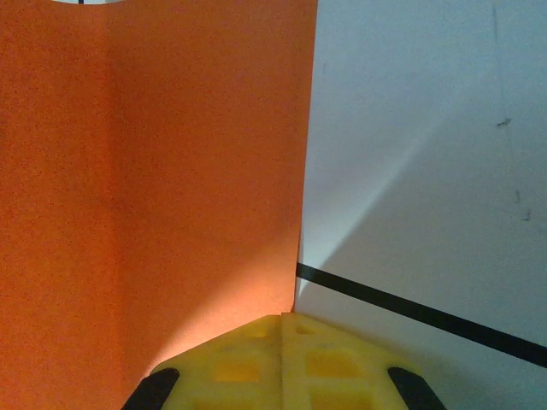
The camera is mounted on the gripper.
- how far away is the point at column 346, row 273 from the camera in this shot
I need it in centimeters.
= 8.2
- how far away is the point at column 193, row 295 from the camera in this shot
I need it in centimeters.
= 11.5
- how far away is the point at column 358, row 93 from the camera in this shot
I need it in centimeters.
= 7.4
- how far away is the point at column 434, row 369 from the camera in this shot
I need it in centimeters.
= 7.3
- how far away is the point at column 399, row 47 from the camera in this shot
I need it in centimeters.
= 6.8
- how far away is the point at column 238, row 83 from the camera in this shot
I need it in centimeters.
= 9.2
